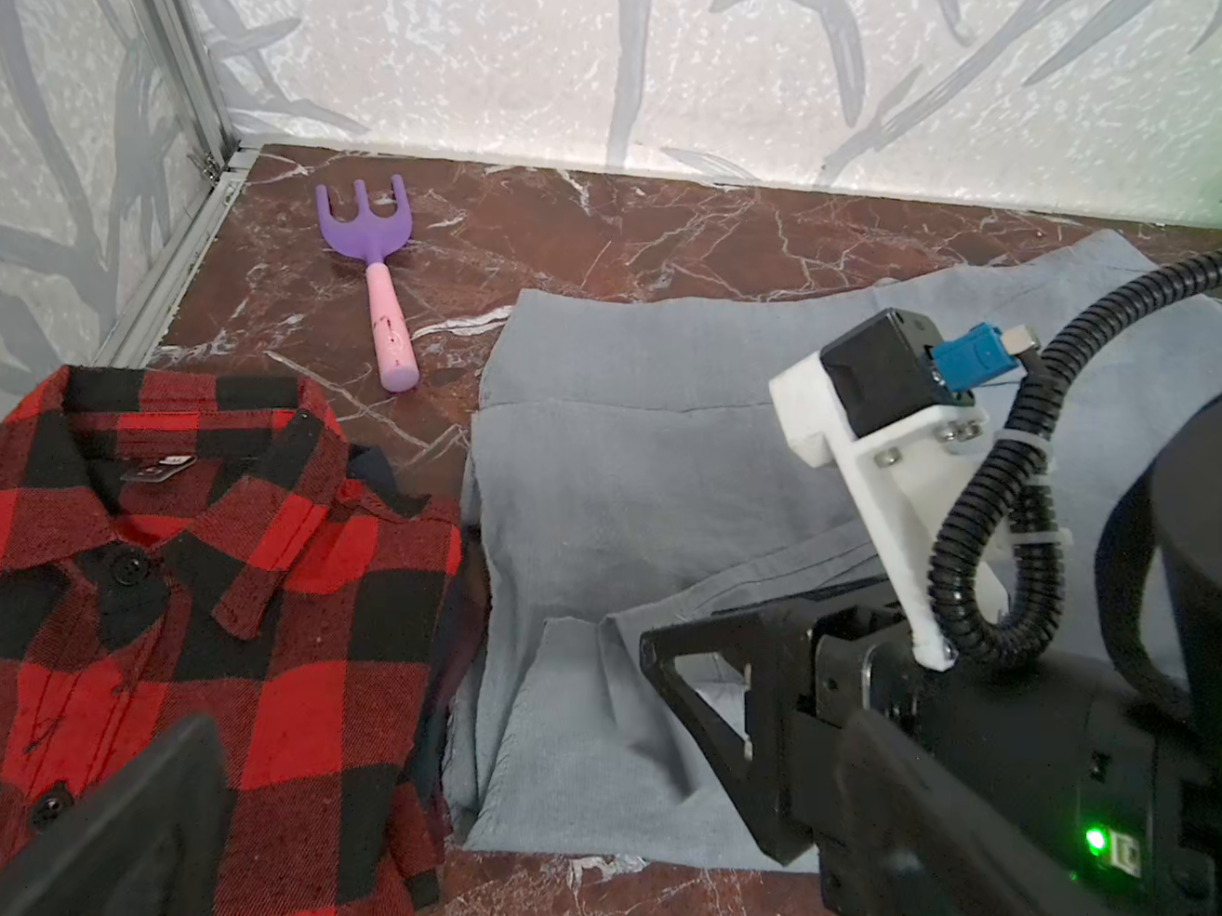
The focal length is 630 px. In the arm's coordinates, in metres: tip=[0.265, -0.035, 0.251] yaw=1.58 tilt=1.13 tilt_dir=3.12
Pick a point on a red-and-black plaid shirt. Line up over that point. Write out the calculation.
Red-and-black plaid shirt: pixel (158, 564)
Where the gripper would land: (491, 866)
Gap right in the image ≈ -0.150 m
Gap up in the image ≈ 0.097 m
Image right, in the arm's axes = (cos(yaw), sin(yaw)) = (cos(1.58), sin(1.58)) = (-0.009, 1.000)
Image up, in the arm's axes = (-sin(yaw), cos(yaw)) = (-1.000, -0.009)
Move = gap right · image right + gap up · image up = -0.150 · (-0.009, 1.000) + 0.097 · (-1.000, -0.009) = (-0.096, -0.151) m
Target = tip + move = (0.265, -0.035) + (-0.096, -0.151) = (0.169, -0.186) m
Length of the move = √((-0.096)² + (-0.151)²) = 0.179 m
Lined up before the move (within 0.02 m)? 0.179 ≥ 0.02, so no
